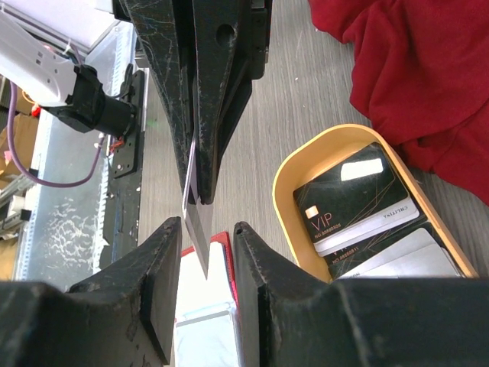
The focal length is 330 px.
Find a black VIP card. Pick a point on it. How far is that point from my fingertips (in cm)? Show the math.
Where the fingertips would meet: pixel (206, 227), depth ≈ 14.9 cm
Black VIP card: pixel (359, 186), depth ≈ 27.0 cm
Forward = object depth - fingertip depth = 27.0 - 14.9 = 12.1 cm
Right of the fingertips ≈ 12.3 cm
Down from the fingertips ≈ -1.9 cm
Straight-line distance = √(forward² + right² + down²) = √(12.1² + 12.3² + (-1.9)²) = 17.4 cm
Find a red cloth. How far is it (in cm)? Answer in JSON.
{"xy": [447, 70], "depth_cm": 23.7}
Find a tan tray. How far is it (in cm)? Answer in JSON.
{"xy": [341, 141], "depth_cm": 27.8}
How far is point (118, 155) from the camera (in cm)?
59.1
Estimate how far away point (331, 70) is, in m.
0.33
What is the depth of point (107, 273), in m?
0.09
